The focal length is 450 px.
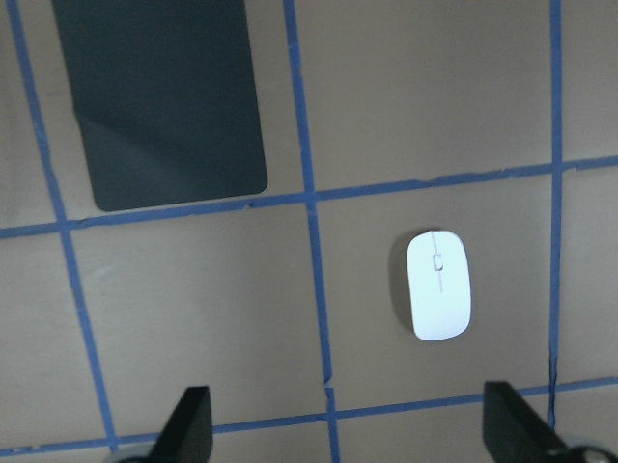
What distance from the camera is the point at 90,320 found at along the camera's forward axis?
44.8 cm

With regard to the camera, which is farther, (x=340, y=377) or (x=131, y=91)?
(x=340, y=377)

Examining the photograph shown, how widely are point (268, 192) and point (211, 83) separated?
0.109 meters

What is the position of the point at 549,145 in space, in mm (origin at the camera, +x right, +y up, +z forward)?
(227, 83, 424)

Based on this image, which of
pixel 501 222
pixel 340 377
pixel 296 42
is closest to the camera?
pixel 296 42

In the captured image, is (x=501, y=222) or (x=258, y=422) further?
(x=258, y=422)

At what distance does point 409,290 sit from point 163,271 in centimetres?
24.6

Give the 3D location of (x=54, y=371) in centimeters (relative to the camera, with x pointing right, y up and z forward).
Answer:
(-26.3, -14.3, 46.0)

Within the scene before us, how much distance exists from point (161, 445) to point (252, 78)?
1.130 ft

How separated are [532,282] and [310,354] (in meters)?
0.239

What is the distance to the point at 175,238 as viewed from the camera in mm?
431

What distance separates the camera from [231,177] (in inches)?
16.47

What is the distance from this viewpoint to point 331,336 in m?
0.463

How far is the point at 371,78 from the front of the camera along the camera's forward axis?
1.323 ft

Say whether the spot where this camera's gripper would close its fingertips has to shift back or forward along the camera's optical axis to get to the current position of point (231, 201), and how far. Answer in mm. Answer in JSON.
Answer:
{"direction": "forward", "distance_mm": 264}

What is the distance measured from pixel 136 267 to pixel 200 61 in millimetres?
203

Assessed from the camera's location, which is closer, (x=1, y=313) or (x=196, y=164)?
(x=196, y=164)

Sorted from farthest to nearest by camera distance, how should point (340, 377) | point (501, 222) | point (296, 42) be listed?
point (340, 377) > point (501, 222) > point (296, 42)

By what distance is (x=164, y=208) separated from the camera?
16.68 inches

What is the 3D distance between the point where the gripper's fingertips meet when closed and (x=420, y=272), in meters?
0.281

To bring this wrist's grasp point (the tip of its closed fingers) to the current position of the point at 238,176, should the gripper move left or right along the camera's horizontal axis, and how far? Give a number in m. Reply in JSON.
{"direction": "left", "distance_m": 0.080}

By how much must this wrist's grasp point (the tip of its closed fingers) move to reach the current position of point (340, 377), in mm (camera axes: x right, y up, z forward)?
(20, -96, 314)

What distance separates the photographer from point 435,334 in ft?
1.463

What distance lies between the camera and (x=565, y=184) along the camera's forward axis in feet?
1.424

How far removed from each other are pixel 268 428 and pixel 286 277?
6.89 inches

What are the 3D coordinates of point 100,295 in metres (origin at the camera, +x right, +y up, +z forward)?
(-0.207, -0.062, 0.442)

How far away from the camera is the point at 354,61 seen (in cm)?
39.9
